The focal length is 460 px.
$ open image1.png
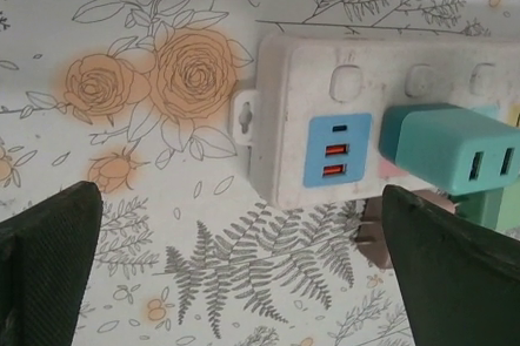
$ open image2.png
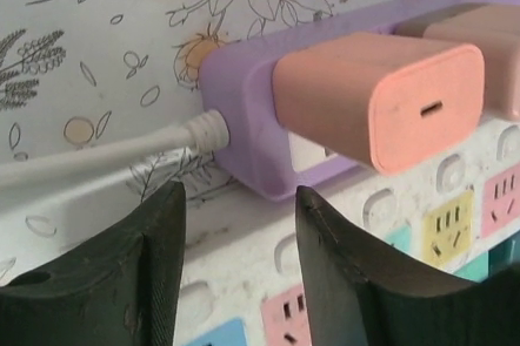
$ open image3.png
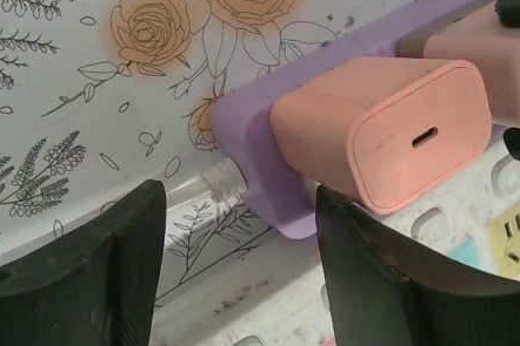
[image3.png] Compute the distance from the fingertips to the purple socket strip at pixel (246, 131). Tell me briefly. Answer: Roughly 2.3 cm.
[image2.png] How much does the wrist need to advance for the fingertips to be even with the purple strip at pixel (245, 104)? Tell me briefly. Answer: Roughly 1.4 cm.
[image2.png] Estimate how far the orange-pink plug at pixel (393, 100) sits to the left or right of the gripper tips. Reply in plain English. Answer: 3.6 cm to the right to line up with the orange-pink plug at pixel (393, 100).
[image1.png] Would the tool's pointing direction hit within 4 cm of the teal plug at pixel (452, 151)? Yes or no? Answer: No
